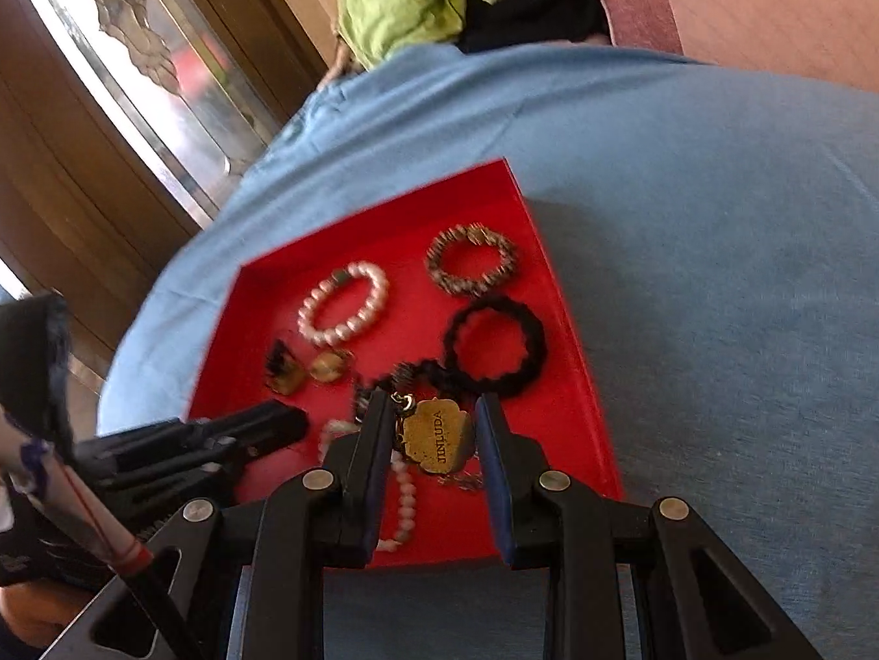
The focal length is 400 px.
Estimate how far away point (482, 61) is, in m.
0.437
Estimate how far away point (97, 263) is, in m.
0.675
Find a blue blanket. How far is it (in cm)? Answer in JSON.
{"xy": [753, 240], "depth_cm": 17.0}
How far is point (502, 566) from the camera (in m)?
0.131
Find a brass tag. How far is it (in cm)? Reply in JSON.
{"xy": [439, 431], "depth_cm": 11.6}
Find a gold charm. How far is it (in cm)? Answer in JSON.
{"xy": [327, 366], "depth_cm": 23.2}
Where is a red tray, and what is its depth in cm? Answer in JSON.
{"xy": [558, 410], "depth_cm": 16.6}
